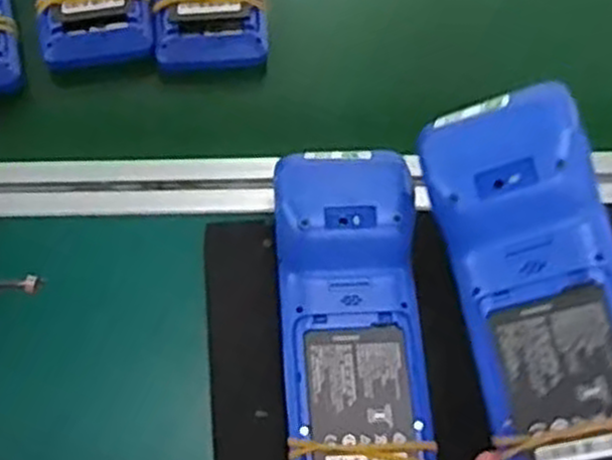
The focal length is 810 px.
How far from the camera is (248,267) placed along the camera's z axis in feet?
1.65

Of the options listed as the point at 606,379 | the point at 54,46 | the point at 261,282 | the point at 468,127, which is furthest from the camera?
the point at 54,46

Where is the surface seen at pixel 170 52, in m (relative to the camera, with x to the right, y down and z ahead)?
(-0.096, -0.125, 0.577)

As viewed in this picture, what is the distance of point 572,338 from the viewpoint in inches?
16.11

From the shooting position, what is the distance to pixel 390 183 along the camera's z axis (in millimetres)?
481

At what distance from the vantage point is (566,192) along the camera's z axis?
41.9 cm

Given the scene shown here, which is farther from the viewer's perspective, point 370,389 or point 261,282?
point 261,282

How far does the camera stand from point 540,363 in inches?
16.16

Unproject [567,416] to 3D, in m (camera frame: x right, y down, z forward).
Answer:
(0.127, 0.091, 0.398)

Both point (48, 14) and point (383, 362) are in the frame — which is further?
point (48, 14)

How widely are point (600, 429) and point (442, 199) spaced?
136 mm

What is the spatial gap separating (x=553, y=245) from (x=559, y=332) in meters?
0.05

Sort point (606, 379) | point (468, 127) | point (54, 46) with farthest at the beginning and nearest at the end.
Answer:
point (54, 46) > point (468, 127) > point (606, 379)

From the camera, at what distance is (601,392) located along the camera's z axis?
0.40 meters

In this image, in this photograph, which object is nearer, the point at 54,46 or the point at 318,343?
the point at 318,343

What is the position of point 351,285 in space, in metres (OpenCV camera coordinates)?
(0.027, 0.033, 0.476)

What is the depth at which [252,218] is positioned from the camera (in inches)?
20.66

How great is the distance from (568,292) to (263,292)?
177mm

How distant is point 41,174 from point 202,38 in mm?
149

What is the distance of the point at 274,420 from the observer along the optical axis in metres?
0.46

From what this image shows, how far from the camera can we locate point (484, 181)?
0.42 meters

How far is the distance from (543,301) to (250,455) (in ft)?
0.59

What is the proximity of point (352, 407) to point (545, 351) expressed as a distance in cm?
10.6
